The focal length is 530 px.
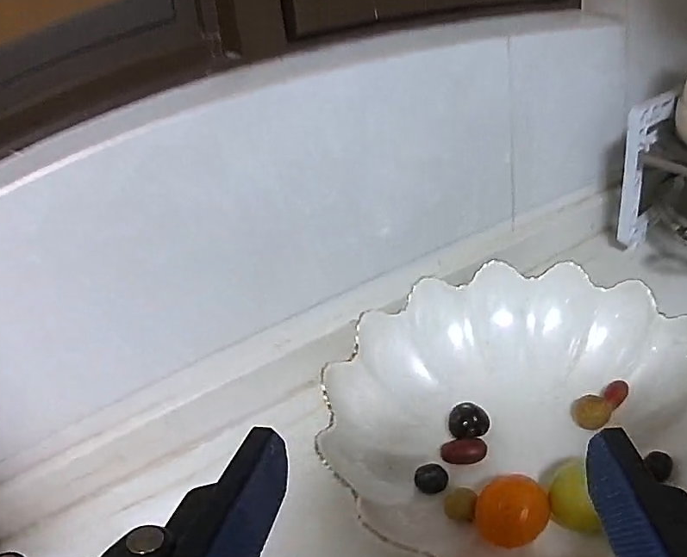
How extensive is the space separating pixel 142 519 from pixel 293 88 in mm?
338

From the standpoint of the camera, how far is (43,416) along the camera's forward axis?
1.175ft

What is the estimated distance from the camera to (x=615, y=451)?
0.304 ft

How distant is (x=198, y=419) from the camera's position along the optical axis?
41.3 centimetres

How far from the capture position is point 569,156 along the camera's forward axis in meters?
0.519

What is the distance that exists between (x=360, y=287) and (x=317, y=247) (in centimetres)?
6.1

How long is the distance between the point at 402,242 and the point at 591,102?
26.4 cm

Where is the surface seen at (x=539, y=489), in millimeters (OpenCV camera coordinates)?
(112, 125, 279)

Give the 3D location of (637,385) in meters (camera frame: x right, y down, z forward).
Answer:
(0.221, 0.082, 0.353)

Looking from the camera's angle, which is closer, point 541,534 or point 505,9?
point 541,534

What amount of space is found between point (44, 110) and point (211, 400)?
10.94 inches

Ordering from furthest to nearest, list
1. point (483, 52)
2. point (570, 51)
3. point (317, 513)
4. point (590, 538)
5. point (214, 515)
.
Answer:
point (570, 51)
point (483, 52)
point (317, 513)
point (590, 538)
point (214, 515)

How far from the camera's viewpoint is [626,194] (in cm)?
48.9

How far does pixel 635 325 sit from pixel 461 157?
208 mm

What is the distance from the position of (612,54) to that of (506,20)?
0.430 feet

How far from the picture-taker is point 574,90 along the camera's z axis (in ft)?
1.579

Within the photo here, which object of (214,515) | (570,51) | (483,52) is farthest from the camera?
(570,51)

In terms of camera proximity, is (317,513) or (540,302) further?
(540,302)

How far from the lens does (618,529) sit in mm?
84

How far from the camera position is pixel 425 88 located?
40.3 centimetres

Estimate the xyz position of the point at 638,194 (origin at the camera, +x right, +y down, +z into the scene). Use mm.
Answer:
(306, -93, 492)

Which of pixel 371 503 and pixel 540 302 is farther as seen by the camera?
pixel 540 302

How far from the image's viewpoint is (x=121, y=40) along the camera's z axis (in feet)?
1.330
